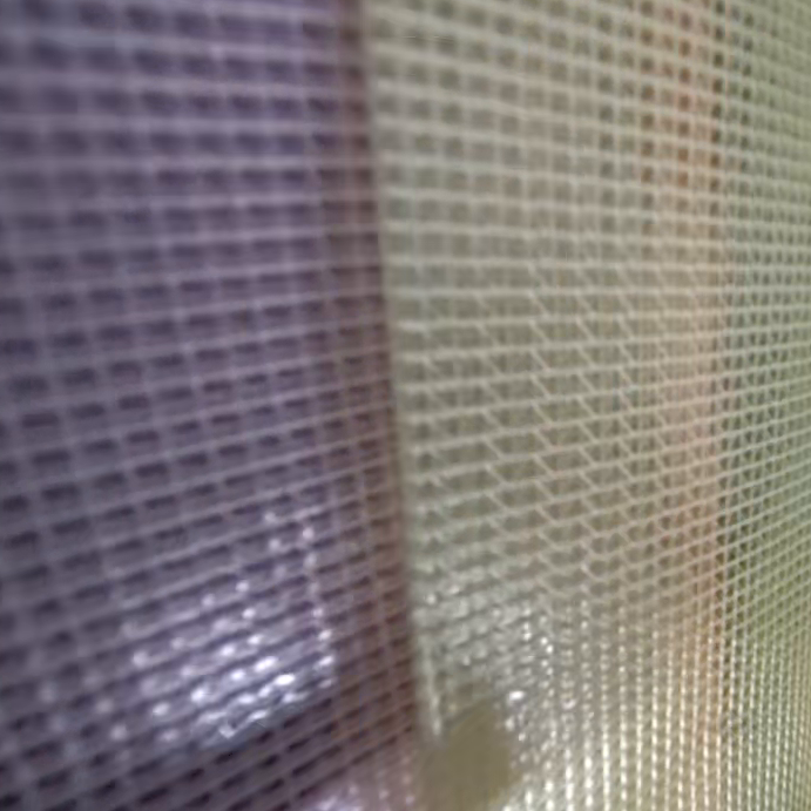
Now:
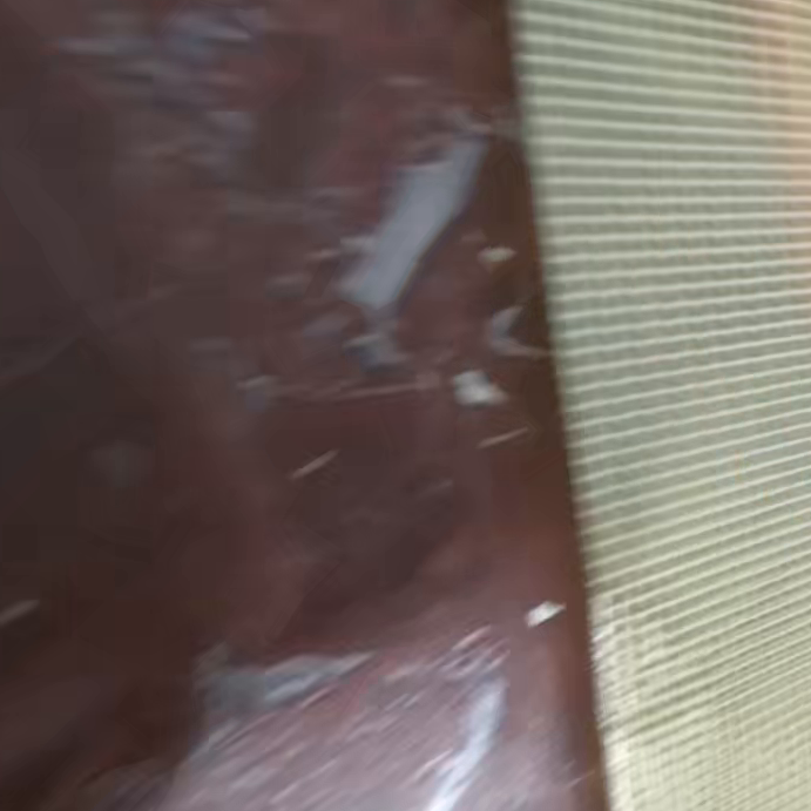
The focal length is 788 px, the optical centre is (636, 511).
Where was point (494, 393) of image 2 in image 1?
out of view
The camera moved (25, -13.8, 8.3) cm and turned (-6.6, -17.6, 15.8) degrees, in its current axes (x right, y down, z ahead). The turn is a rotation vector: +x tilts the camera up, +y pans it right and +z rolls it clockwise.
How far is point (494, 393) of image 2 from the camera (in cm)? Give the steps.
Match in image 1: out of view, so can't triangulate
Depth by eye ≈ 13.7 cm
